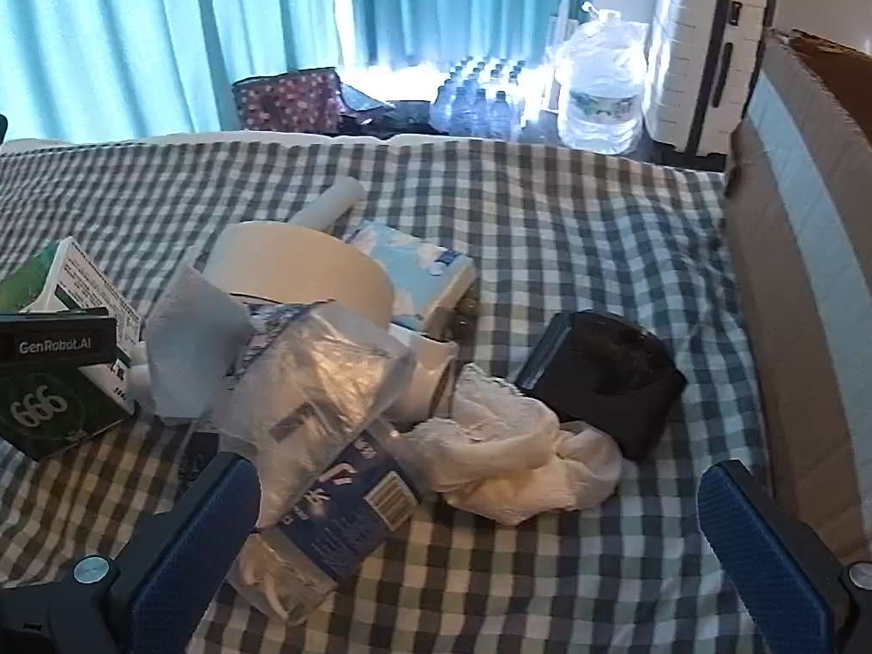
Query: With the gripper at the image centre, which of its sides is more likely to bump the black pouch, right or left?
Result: right
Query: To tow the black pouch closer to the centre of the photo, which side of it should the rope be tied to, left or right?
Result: left
